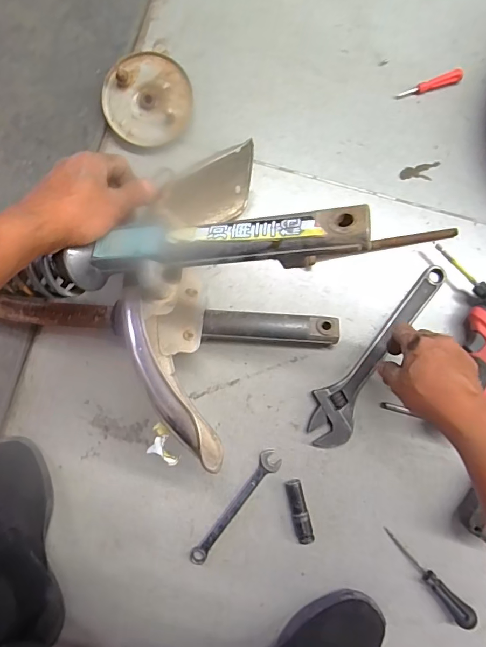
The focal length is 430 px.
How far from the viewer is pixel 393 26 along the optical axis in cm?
64.9

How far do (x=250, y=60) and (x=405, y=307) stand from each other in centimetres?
44.5

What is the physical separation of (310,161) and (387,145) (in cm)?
11.5

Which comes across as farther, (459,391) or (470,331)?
(470,331)

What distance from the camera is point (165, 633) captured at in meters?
0.569

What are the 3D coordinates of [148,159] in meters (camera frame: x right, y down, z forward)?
(-0.142, -0.246, 0.638)

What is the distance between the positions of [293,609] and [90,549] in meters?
0.286

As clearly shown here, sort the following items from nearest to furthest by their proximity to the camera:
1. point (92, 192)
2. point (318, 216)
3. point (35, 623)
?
1. point (318, 216)
2. point (92, 192)
3. point (35, 623)

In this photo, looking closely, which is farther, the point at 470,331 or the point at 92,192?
the point at 470,331

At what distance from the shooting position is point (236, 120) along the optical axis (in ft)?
2.092

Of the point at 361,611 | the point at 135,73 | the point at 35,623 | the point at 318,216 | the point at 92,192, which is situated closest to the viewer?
the point at 318,216

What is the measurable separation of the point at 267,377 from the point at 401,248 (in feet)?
0.909

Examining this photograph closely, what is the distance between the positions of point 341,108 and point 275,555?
0.645 meters

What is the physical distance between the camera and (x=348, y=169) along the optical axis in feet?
2.041

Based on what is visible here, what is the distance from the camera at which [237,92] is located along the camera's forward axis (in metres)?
0.646

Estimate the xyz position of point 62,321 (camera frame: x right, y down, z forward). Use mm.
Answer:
(-236, -2, 558)

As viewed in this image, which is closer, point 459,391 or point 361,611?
point 459,391

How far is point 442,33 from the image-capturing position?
64.9cm

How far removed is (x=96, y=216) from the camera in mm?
388

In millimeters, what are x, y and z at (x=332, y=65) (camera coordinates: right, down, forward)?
(136, -391, 644)

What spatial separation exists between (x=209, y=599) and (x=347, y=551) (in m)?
0.197

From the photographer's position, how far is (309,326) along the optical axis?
1.859 feet

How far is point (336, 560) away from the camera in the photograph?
0.572 m
